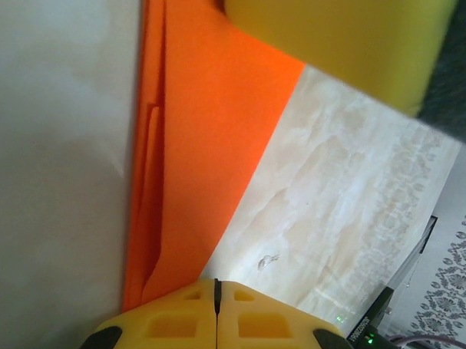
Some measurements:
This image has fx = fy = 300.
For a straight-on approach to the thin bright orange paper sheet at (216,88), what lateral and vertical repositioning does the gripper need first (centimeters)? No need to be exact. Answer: Adjust 0 centimeters to the left and 6 centimeters up.
